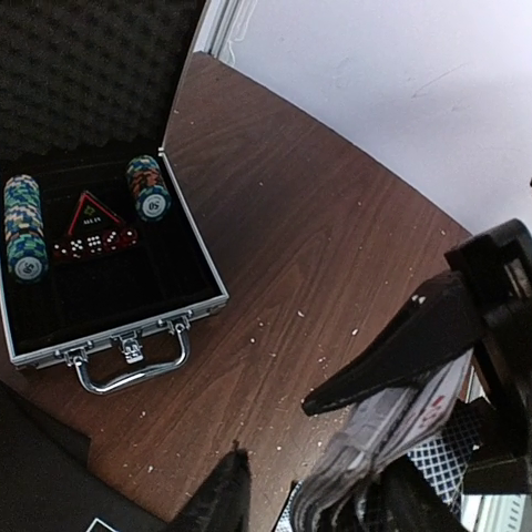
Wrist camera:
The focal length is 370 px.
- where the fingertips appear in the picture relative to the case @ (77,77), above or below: below
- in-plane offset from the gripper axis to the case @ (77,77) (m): 0.219 to the left, 0.143 up
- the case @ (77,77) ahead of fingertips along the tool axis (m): 0.249
